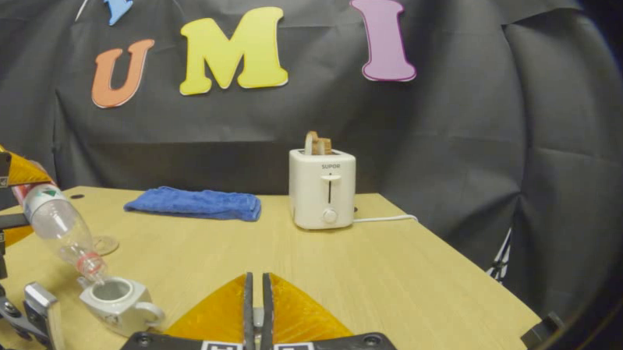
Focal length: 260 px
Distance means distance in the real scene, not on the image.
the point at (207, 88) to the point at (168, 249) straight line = 21.8 inches
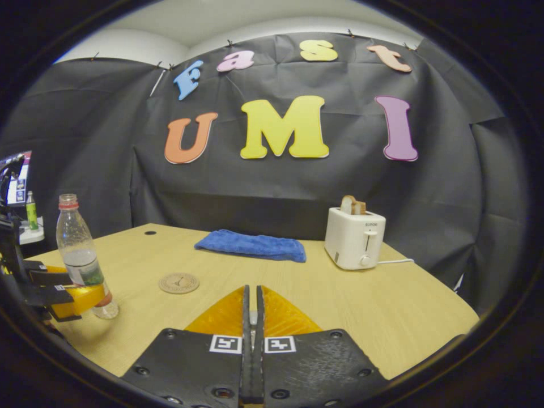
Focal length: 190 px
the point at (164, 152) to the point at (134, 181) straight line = 10.6 inches
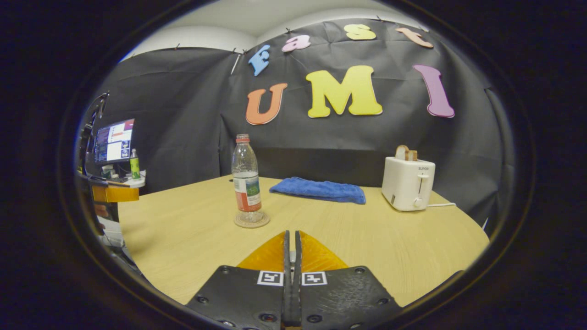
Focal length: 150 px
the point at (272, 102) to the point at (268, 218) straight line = 28.6 inches
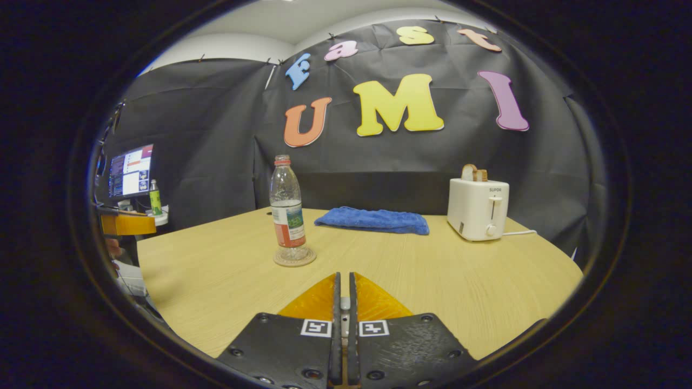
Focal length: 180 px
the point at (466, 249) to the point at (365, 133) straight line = 23.5 inches
